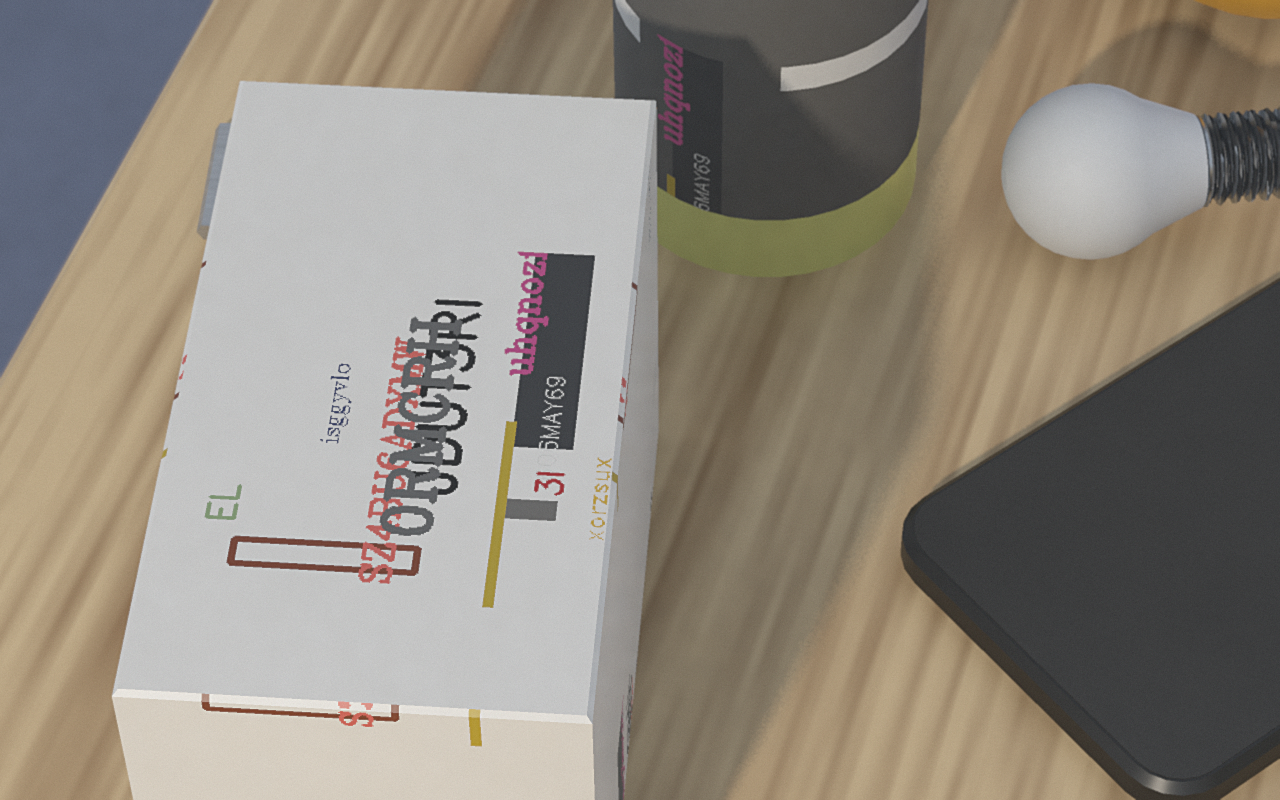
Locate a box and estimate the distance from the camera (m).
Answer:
[405, 457], 0.517 m

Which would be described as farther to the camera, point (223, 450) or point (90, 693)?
point (90, 693)

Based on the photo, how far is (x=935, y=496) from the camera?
606mm

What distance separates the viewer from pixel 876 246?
65.4cm

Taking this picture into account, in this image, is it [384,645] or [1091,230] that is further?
[1091,230]

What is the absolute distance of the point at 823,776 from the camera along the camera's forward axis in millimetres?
579

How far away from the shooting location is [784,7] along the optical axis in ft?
1.961

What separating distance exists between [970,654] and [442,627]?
5.02 inches

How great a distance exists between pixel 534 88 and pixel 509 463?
17.8 centimetres

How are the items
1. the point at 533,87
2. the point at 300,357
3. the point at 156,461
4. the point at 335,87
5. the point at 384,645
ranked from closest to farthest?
the point at 384,645 → the point at 300,357 → the point at 335,87 → the point at 156,461 → the point at 533,87

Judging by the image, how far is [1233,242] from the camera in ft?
2.144

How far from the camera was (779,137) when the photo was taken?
24.46 inches

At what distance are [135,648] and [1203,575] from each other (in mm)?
190

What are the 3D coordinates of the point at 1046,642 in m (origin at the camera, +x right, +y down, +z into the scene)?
(0.066, 0.039, 0.586)

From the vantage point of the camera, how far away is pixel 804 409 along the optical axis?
629 millimetres

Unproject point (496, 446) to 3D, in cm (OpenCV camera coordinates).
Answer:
(-2.1, 0.7, 51.8)

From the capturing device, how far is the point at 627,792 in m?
0.578
